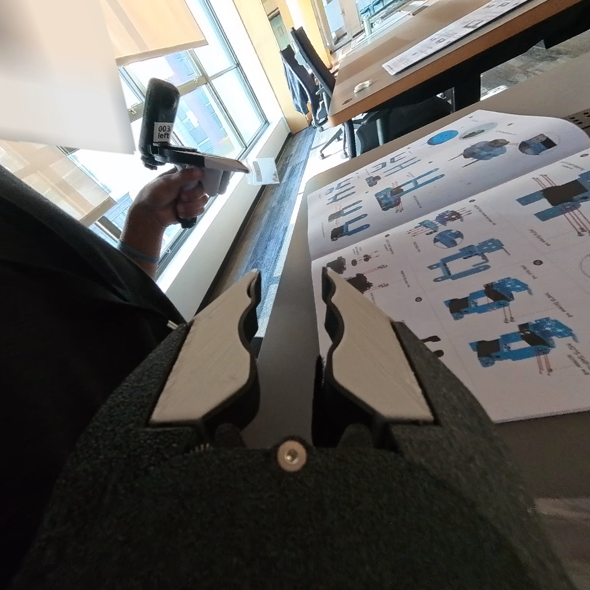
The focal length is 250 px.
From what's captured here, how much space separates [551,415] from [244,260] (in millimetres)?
2121

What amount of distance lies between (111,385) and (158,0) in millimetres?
3398

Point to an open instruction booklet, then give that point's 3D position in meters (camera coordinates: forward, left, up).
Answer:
(449, 256), at (0.228, -0.140, 0.035)

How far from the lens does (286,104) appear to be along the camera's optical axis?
4046mm

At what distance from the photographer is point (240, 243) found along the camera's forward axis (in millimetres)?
2428

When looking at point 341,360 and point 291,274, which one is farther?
point 291,274

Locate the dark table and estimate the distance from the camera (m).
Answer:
(296,320), 0.268 m

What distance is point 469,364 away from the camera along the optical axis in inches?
6.54

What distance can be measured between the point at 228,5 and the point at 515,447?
4980mm

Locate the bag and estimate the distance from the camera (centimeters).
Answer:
[262, 172], 38.9 centimeters

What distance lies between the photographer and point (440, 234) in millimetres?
247

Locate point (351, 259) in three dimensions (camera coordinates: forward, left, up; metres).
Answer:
(0.287, -0.064, 0.041)

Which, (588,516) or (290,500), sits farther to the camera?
(588,516)

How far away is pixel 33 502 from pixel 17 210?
0.761ft

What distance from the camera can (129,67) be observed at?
1.977m

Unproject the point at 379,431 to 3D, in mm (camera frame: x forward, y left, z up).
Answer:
(63, -21, -34)

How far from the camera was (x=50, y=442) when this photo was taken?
0.565 feet

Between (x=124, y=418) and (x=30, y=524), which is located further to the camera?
(x=30, y=524)

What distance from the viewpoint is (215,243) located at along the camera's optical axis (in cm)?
217.1

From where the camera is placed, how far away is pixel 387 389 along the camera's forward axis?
6.9 cm
